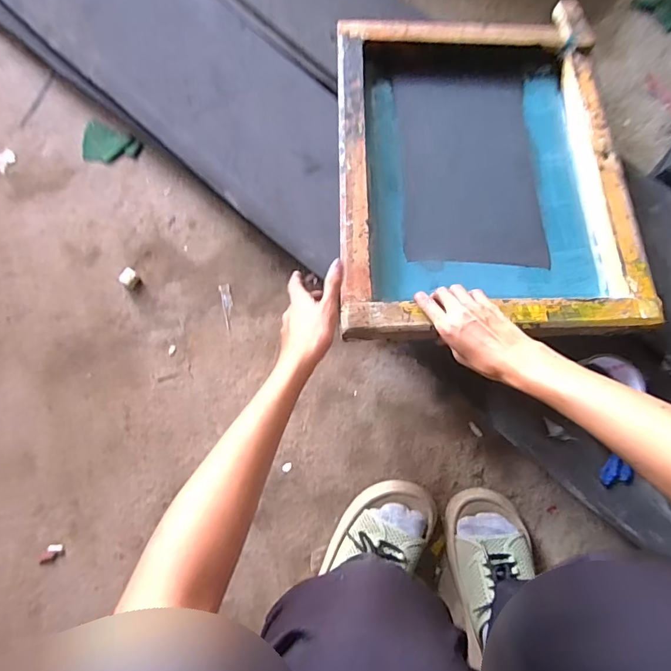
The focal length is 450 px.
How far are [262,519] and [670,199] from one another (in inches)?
27.98

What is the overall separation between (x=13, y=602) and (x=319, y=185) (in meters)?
0.655

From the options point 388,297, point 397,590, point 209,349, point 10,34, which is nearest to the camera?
point 397,590

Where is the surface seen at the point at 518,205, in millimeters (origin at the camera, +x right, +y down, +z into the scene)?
(240, -170, 556)

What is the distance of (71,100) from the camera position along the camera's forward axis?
2.463 ft

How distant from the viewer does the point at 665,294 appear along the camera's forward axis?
21.98 inches

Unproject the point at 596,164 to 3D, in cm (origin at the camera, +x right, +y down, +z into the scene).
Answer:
(34.2, -22.5, 54.4)

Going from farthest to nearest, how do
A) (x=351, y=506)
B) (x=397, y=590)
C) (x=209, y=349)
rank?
(x=209, y=349)
(x=351, y=506)
(x=397, y=590)

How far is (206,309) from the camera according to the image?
0.679 metres

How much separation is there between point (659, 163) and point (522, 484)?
532 millimetres

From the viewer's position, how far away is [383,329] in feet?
1.619

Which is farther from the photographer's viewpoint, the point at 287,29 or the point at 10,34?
the point at 10,34

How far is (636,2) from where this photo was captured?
711 millimetres

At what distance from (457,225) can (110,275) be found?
507mm

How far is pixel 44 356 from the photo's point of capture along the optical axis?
0.668m

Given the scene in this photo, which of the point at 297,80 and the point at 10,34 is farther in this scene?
the point at 10,34

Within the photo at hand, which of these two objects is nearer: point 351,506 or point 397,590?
point 397,590

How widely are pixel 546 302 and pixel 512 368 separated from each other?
0.133 m

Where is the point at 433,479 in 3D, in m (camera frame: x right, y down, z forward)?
(0.135, 0.194, 0.610)

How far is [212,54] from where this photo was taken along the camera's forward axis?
0.697 m

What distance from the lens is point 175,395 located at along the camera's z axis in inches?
25.79

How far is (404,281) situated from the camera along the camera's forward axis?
1.785ft

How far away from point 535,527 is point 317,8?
834 millimetres
